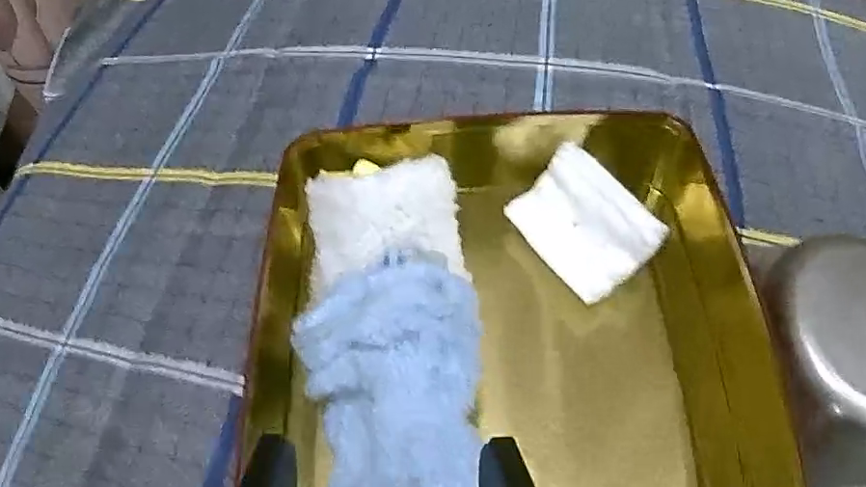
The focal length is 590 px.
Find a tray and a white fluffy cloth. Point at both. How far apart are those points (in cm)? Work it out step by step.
Tray: at (644, 411), depth ≈ 20.6 cm
White fluffy cloth: at (397, 206), depth ≈ 21.8 cm
Offset across the image ≈ 12.1 cm
Depth offset = 21.8 - 20.6 = 1.2 cm
Total distance = √(offset across the image² + depth offset²) = √(12.1² + 1.2²) = 12.2 cm
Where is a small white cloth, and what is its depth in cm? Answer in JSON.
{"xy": [580, 220], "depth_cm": 23.4}
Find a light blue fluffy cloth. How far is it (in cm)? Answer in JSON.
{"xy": [387, 346], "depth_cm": 18.3}
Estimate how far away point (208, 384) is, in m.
0.239
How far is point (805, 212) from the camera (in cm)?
24.5
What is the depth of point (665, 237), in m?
0.236
